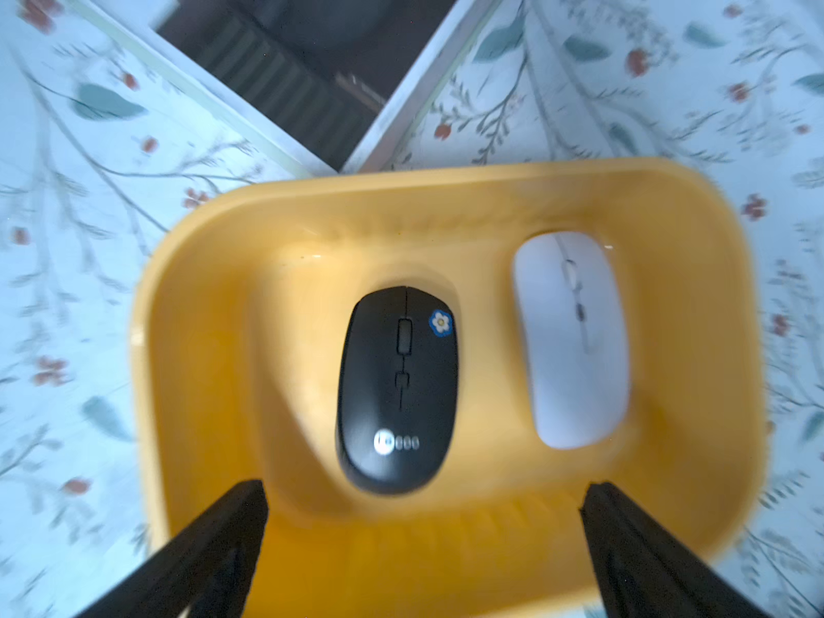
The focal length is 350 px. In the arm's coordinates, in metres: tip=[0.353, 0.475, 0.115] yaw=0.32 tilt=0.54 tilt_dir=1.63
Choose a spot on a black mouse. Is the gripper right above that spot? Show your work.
Black mouse: pixel (398, 391)
Spot straight below the gripper: (411, 431)
Offset right in the image ≈ -0.006 m
Offset up in the image ≈ 0.017 m
Image right, in the arm's axes = (cos(yaw), sin(yaw)) = (cos(0.32), sin(0.32)) = (0.949, 0.315)
Image up, in the arm's axes = (-sin(yaw), cos(yaw)) = (-0.315, 0.949)
Move = offset right × image right + offset up × image up = -0.006 × (0.949, 0.315) + 0.017 × (-0.315, 0.949) = (-0.011, 0.014) m
Goal = tip + move = (0.353, 0.475) + (-0.011, 0.014) = (0.342, 0.489) m
Distance to move = √((-0.011)² + 0.014²) = 0.018 m
Lined up (within 0.02 m)? 0.018 < 0.02, so yes
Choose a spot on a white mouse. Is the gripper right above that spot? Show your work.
White mouse: pixel (573, 342)
Spot straight below the gripper: (411, 431)
Offset right in the image ≈ 0.085 m
Offset up in the image ≈ 0.036 m
Image right, in the arm's axes = (cos(yaw), sin(yaw)) = (cos(0.32), sin(0.32)) = (0.949, 0.315)
Image up, in the arm's axes = (-sin(yaw), cos(yaw)) = (-0.315, 0.949)
Move = offset right × image right + offset up × image up = 0.085 × (0.949, 0.315) + 0.036 × (-0.315, 0.949) = (0.069, 0.061) m
Goal = tip + move = (0.353, 0.475) + (0.069, 0.061) = (0.422, 0.536) m
Distance to move = √(0.069² + 0.061²) = 0.092 m
Lined up (within 0.02 m)? 0.092 ≥ 0.02, so no
